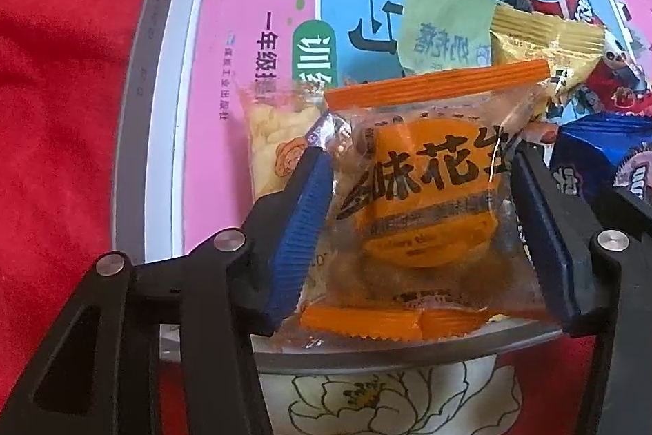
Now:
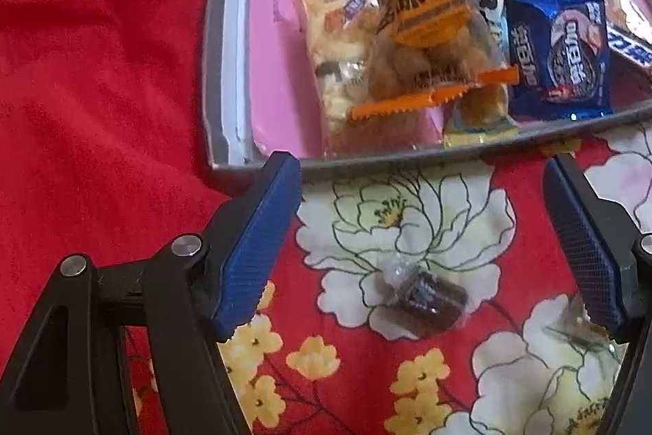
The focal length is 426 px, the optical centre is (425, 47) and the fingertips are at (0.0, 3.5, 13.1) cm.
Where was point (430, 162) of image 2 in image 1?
[418, 353]
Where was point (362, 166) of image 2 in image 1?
[327, 357]
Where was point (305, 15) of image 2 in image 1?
[251, 137]
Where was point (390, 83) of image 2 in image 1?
[358, 295]
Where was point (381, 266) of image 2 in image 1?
out of view
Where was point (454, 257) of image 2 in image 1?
out of view
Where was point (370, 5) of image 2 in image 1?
[346, 134]
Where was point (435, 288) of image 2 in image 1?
out of view
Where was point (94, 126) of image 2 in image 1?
[8, 233]
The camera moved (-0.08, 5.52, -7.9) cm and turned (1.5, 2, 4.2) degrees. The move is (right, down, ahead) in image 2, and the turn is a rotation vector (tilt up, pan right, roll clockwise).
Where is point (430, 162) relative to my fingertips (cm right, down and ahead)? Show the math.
Same point in image 1: (418, 353)
Lens distortion: too large to triangulate
Depth ≈ 19.5 cm
Right of the camera = (x - centre x) * depth / focal length = (430 - 425) * 19.5 / 426 = 0.2 cm
Down from the camera = (y - centre y) * depth / focal length = (162 - 47) * 19.5 / 426 = 5.3 cm
Offset = (right, down, depth) - fingertips = (0.2, 5.3, 19.5) - (0.0, 3.5, 13.1) = (0.2, 1.8, 6.4) cm
Is that point where the fingertips would close? no
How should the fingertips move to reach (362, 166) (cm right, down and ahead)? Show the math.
Same point in image 1: (327, 357)
Lens distortion: too large to triangulate
Depth ≈ 17.9 cm
Right of the camera ≈ -2.8 cm
Down from the camera ≈ 5.1 cm
Offset = (right, down, depth) - fingertips = (-2.8, 5.1, 17.9) - (0.0, 3.5, 13.1) = (-2.8, 1.6, 4.8) cm
Is that point where the fingertips would close? no
